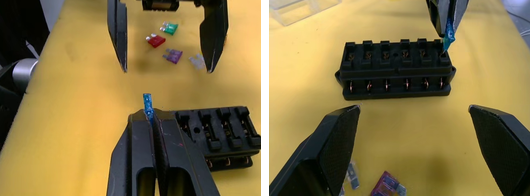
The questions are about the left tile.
What's the depth of the teal fuse at pixel (x=147, y=106) in this frame? Report lengths in cm. Answer in a sentence.
The teal fuse at pixel (x=147, y=106) appears at a camera distance of 10.3 cm.
Depth reading at the surface at (x=183, y=33)? Report lengths in cm. Answer in a sentence.
The z-distance from the camera to the surface at (x=183, y=33) is 22.3 cm.
In terms of distance to the camera, which is greater: the surface at (x=140, y=135) or the surface at (x=125, y=9)? Answer in a sentence.
Of the pair the surface at (x=140, y=135) and the surface at (x=125, y=9), the one farther out is the surface at (x=125, y=9).
What's the depth to the surface at (x=225, y=35)? Report lengths in cm. Answer in a sentence.
The scene depth at the surface at (x=225, y=35) is 14.6 cm.
hey which is further back, the surface at (x=127, y=97) or the surface at (x=172, y=52)
Answer in a sentence.
Of the surface at (x=127, y=97) and the surface at (x=172, y=52), the one with the larger depth is the surface at (x=172, y=52).
How far from the camera would you say the surface at (x=223, y=5) is? Report lengths in cm. Answer in a sentence.
The z-distance from the camera to the surface at (x=223, y=5) is 14.6 cm.
